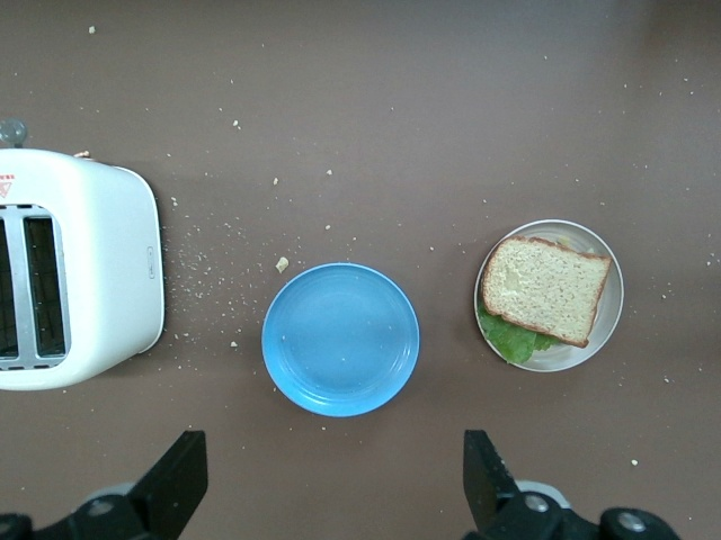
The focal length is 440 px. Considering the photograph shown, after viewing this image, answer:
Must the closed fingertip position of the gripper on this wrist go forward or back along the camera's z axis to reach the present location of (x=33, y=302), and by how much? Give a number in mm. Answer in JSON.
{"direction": "forward", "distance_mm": 231}

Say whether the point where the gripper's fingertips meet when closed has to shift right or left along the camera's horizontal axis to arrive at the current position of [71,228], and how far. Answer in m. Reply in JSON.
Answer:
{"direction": "left", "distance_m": 0.251}

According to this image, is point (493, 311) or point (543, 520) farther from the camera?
point (493, 311)

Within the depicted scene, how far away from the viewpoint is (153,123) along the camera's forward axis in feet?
1.753

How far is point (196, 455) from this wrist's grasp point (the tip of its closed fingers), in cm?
5.0

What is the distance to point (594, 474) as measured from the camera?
0.604m

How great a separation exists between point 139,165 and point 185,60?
14.2 centimetres

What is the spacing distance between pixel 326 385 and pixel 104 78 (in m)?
0.470

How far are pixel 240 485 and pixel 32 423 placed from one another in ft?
0.915

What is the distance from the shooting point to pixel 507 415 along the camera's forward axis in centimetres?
59.1

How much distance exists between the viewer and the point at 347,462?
0.585 meters

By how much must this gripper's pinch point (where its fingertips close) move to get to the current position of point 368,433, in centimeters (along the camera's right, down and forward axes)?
(1.7, 15.0, 41.9)

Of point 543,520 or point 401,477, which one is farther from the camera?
point 401,477

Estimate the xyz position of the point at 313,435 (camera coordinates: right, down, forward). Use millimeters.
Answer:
(-67, 215, 580)

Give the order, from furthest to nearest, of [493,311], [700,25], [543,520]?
[700,25] > [493,311] > [543,520]

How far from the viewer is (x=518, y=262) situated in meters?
0.528

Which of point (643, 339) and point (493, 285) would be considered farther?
point (643, 339)

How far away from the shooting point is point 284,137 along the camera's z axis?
544 millimetres

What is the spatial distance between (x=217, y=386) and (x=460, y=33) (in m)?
0.547

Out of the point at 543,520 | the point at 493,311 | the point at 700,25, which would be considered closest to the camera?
the point at 543,520

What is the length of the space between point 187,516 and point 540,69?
1.990 ft

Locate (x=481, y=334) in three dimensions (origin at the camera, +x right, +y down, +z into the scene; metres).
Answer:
(0.156, 0.080, 0.581)

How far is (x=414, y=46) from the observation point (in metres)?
0.543

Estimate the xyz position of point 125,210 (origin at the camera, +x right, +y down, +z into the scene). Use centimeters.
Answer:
(-25.1, -6.7, 45.6)

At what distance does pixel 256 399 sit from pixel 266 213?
0.244 meters

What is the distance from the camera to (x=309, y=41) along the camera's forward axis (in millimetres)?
535

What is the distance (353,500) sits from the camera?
0.590m
